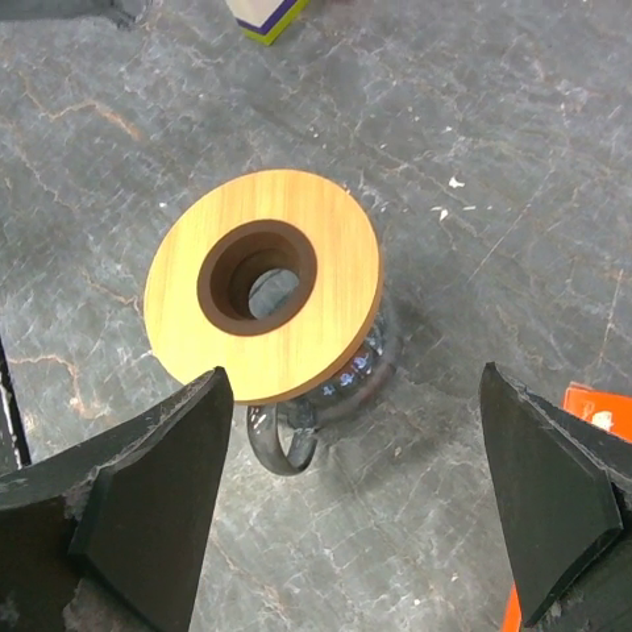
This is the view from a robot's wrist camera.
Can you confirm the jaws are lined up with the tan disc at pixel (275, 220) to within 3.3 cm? no
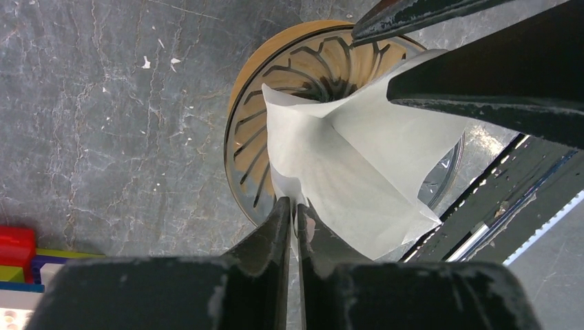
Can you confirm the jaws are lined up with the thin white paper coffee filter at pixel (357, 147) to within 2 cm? no
